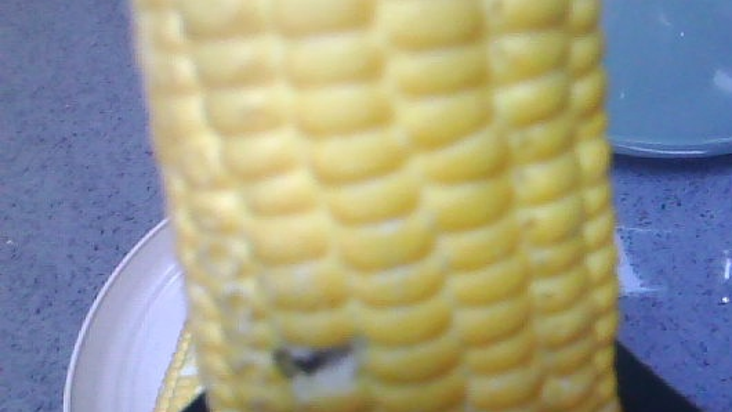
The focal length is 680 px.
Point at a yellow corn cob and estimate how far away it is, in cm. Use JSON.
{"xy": [369, 60], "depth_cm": 6.3}
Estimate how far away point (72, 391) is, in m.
0.317
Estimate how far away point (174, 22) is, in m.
0.064
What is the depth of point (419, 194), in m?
0.067
